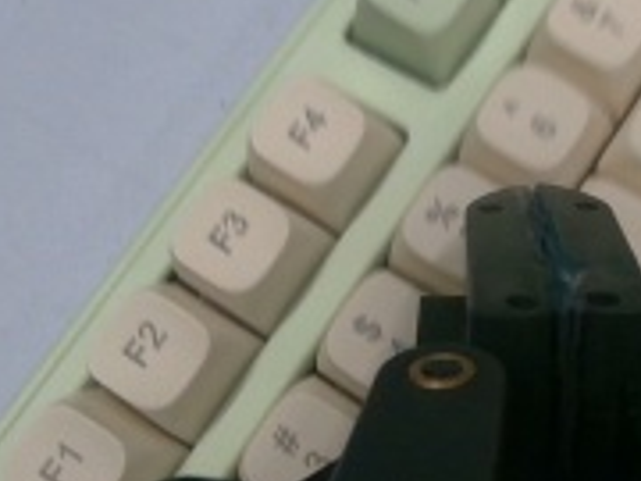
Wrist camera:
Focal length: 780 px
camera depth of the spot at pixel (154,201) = 17.1 centimetres
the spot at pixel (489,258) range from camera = 8.5 centimetres
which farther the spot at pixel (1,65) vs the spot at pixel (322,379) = the spot at pixel (1,65)
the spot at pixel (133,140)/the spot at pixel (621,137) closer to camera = the spot at pixel (621,137)
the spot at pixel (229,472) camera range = 10.9 centimetres
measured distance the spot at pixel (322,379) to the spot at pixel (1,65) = 12.9 centimetres
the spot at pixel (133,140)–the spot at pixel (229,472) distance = 9.1 centimetres
